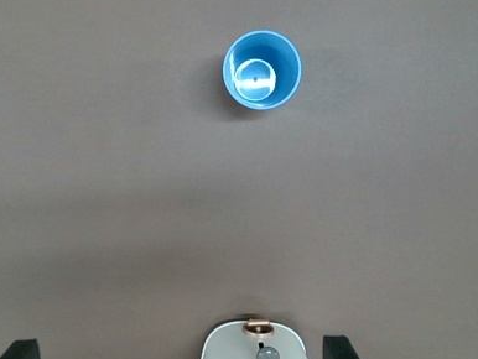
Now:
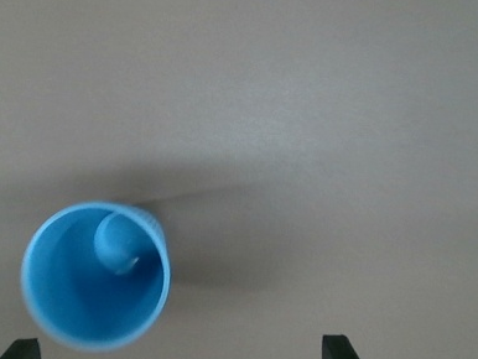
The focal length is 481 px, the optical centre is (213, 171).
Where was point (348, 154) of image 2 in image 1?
[395, 36]
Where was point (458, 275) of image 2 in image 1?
[458, 116]
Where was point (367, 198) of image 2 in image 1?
[404, 65]
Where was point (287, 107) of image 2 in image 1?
[360, 4]
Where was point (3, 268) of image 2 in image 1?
[176, 95]
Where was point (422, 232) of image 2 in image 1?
[438, 88]
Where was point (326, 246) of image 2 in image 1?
[377, 93]
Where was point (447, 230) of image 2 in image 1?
[453, 88]
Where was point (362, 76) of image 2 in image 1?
out of view
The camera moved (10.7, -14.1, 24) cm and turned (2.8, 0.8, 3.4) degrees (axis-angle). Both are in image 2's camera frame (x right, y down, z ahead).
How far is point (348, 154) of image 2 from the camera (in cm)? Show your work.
In image 1: (395, 36)
Lens distortion: small
Corrected for the turn = (395, 36) rotated by (-2.8, -0.8, -3.4) degrees = (378, 52)
Shift in y = 52 - 154 = -102 px
Pixels from centre = 52 - 171 = -119 px
Depth = (focal length * move down - pixels from centre * move ahead) / shift = (481 * (-14.1) - (-119) * 24) / (-102) = (-6782.1 - (-2856)) / (-102) = -3926.1 / (-102) = 38.5 cm
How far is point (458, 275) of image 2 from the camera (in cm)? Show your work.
In image 1: (458, 116)
Lens distortion: small
Corrected for the turn = (458, 116) rotated by (-2.8, -0.8, -3.4) degrees = (445, 126)
Shift in y = 126 - 275 = -149 px
Pixels from centre = 126 - 171 = -45 px
Depth = (focal length * move down - pixels from centre * move ahead) / shift = (481 * (-14.1) - (-45) * 24) / (-149) = (-6782.1 - (-1080)) / (-149) = -5702.1 / (-149) = 38.3 cm
